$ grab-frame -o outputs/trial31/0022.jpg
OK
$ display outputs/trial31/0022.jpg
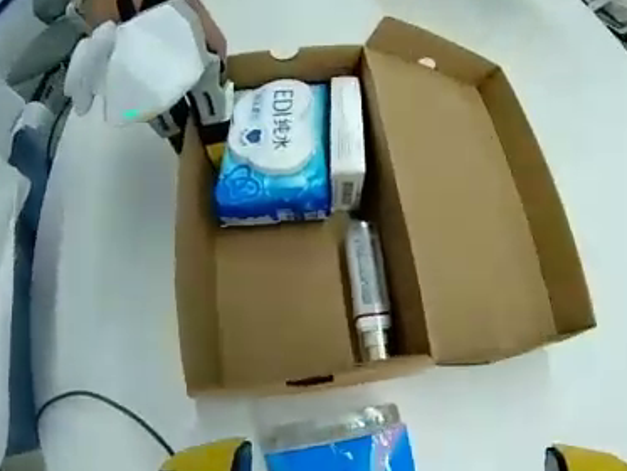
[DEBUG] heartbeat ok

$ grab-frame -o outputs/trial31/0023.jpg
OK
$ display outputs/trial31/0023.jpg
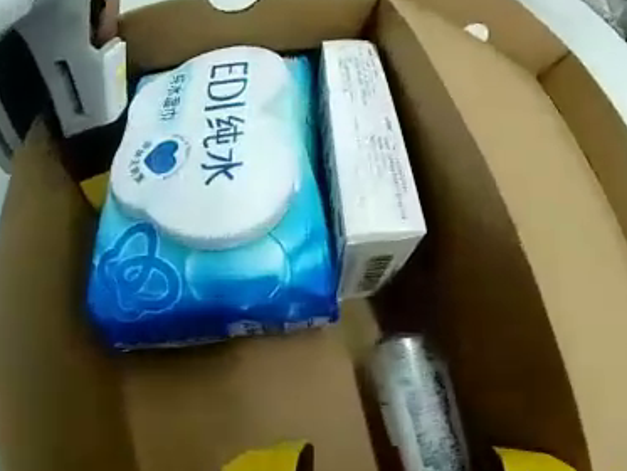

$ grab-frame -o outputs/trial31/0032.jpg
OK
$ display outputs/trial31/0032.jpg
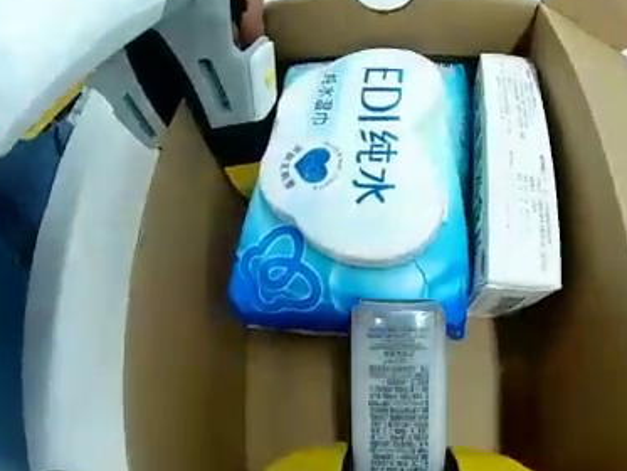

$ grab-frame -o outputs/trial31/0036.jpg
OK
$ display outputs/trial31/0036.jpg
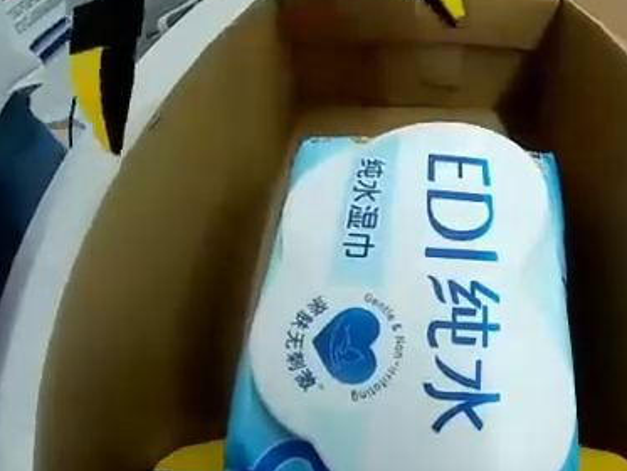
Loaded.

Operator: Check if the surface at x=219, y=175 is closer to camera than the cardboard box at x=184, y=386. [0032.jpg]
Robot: No
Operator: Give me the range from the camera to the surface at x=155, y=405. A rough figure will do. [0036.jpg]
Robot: ~3 inches
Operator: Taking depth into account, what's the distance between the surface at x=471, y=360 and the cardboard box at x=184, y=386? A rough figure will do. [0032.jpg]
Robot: ~5 inches
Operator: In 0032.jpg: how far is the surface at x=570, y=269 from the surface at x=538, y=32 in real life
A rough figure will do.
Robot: ~5 inches
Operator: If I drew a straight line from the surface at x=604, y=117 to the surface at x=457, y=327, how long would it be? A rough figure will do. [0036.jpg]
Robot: ~4 inches
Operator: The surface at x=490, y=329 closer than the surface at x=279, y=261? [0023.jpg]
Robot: Yes
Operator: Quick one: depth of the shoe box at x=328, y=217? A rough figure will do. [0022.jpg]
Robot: ~13 inches
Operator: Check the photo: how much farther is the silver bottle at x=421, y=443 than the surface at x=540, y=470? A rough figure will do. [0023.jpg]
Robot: ~2 inches
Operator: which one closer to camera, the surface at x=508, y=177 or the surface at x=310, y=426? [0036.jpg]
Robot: The surface at x=310, y=426
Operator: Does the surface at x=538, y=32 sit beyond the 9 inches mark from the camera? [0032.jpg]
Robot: No
